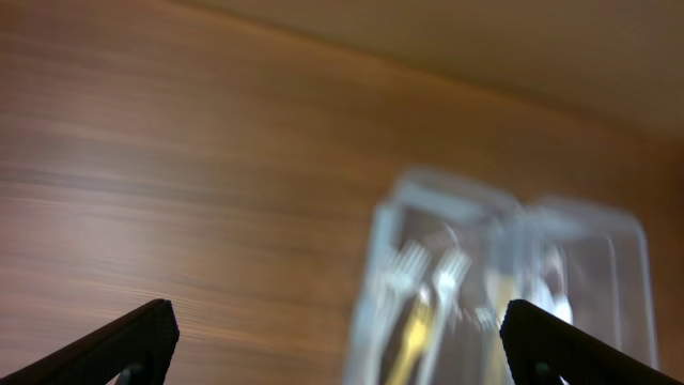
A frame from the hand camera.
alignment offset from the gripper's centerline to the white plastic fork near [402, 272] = 7 cm right, then 19 cm down
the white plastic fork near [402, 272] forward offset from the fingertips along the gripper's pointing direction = 25 cm
